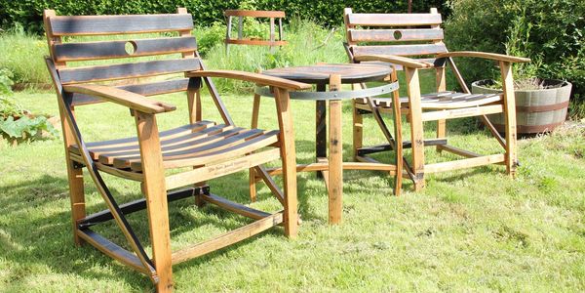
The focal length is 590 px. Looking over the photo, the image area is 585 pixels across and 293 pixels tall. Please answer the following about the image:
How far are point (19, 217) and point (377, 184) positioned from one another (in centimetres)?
199

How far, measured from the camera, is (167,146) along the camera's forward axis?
101 inches

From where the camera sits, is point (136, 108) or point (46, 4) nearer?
point (136, 108)

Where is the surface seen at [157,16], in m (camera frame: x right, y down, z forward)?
(-0.67, -0.64, 2.92)

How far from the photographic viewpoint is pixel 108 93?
7.24ft

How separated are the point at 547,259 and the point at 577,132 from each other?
235 centimetres

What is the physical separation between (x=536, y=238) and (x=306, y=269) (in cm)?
106

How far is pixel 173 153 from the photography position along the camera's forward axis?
2.41 metres

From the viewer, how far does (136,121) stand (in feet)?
6.80

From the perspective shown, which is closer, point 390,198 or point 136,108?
point 136,108

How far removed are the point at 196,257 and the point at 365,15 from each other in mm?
2014

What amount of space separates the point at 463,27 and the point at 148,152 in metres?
4.33

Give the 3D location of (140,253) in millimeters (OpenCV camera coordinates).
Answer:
(-579, 408, 2264)

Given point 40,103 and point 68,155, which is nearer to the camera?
point 68,155

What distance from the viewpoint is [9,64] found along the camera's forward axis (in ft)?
23.7

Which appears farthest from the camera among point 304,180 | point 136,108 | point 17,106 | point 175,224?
point 17,106

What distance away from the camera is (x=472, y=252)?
100 inches

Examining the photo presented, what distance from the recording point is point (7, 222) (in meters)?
3.00

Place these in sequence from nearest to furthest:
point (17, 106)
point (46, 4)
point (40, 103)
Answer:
1. point (17, 106)
2. point (40, 103)
3. point (46, 4)

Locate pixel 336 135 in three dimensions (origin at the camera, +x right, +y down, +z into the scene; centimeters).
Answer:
(21, -5, 285)

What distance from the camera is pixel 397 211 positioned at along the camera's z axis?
10.1 ft

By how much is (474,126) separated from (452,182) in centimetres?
149

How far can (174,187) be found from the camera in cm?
221
